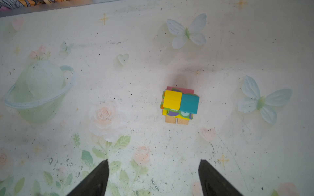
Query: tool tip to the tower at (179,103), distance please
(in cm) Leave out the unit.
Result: 12.2
